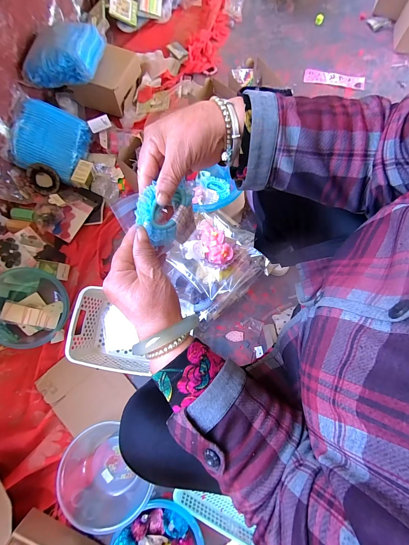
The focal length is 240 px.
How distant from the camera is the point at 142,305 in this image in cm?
22.5

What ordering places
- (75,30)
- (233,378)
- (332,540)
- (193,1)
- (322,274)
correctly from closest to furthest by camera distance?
(332,540) → (233,378) → (322,274) → (75,30) → (193,1)

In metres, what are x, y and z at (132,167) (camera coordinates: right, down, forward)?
(-0.204, -0.295, 0.742)

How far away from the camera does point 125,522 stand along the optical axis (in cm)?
54.2

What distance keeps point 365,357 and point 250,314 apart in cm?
58.1

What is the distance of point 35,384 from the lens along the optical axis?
707 millimetres

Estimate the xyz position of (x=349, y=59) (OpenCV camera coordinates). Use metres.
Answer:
(0.593, -0.845, 1.007)

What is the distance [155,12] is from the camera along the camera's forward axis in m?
1.124

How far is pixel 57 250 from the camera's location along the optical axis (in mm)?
826

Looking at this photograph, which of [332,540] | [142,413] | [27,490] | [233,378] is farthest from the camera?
[27,490]

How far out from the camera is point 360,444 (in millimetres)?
156

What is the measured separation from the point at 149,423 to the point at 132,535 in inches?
21.94

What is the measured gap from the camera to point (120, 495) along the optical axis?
2.017 ft

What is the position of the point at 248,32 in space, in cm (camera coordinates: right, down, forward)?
(19.8, -100.4, 110.0)

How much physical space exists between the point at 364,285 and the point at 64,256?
2.829ft

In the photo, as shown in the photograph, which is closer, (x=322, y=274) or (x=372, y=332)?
(x=372, y=332)

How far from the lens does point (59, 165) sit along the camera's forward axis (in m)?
0.846

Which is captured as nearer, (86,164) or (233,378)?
(233,378)

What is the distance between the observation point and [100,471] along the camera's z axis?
637 millimetres

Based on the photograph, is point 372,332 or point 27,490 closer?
point 372,332

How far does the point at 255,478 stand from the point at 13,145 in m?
1.073

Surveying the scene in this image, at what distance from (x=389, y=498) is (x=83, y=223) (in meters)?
0.933

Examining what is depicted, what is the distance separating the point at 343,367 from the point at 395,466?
6.6 cm
